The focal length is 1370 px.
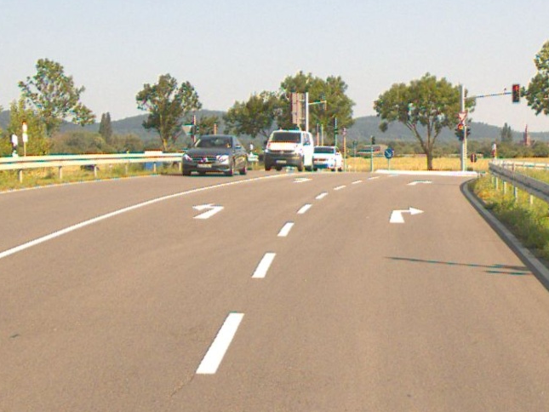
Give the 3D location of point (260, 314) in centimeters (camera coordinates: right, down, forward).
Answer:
(-11, 89, 1191)

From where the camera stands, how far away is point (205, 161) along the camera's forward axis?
50.2 m

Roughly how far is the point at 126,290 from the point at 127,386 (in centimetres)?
503

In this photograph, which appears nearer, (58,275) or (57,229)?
(58,275)

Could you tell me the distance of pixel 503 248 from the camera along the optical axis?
18.9 metres

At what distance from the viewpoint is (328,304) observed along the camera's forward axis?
12759mm

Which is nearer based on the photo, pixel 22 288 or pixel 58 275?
pixel 22 288

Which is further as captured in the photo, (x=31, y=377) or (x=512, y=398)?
(x=31, y=377)

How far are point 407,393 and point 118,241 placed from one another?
11780mm

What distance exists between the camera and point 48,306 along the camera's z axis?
1251 cm

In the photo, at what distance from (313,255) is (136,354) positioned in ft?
26.5

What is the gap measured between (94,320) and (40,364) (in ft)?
7.47

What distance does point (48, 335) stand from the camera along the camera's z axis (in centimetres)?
1055

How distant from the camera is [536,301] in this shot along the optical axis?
13.0m

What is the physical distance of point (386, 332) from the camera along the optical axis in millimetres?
10836

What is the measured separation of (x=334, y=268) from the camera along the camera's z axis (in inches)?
629

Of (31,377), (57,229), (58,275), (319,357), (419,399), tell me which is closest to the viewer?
(419,399)

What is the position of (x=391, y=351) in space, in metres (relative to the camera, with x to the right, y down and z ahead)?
(0.85, 1.01, 10.00)

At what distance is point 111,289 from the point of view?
13619mm

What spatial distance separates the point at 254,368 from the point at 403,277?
6214mm

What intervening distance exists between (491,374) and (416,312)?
10.5 feet

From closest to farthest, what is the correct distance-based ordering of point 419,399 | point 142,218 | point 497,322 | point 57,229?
point 419,399, point 497,322, point 57,229, point 142,218

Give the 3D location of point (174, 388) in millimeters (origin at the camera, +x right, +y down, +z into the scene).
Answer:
(-605, 1055, 8487)
